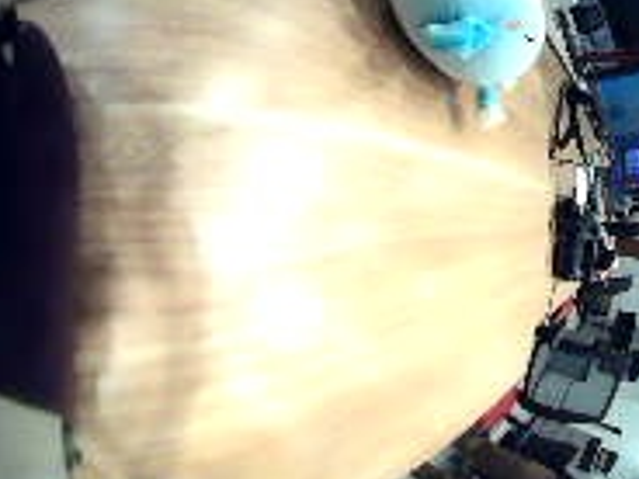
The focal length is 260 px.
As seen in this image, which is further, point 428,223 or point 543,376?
point 543,376

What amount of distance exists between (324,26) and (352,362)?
0.21 metres

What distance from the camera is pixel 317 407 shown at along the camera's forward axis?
14.9cm

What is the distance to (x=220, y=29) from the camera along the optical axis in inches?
4.01

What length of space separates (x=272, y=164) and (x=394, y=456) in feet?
0.88

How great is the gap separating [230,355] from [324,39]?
0.18 meters

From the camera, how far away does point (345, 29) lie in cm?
13.1

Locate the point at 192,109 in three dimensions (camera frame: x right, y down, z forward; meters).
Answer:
(-0.058, -0.058, 0.104)

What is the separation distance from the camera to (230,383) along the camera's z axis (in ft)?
0.40

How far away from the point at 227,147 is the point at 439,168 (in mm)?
147

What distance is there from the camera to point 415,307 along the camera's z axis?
179 mm

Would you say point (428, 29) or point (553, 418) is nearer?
point (428, 29)

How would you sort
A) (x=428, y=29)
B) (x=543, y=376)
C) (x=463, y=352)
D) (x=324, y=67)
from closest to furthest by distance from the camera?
1. (x=428, y=29)
2. (x=324, y=67)
3. (x=463, y=352)
4. (x=543, y=376)

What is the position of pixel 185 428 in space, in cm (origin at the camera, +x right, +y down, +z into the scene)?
(-7.5, 10.1, 11.2)

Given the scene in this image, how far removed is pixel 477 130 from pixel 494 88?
0.05 metres

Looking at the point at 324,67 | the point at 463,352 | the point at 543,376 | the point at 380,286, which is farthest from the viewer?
the point at 543,376

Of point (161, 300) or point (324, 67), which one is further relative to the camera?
point (324, 67)

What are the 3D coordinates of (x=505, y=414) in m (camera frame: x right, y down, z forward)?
(0.990, 0.974, 1.024)

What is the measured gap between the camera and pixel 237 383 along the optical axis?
0.12 meters

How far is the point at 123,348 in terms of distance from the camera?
0.323 feet

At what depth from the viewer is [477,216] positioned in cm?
20.7

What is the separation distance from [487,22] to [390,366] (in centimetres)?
22.7

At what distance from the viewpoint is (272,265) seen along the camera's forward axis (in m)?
0.13
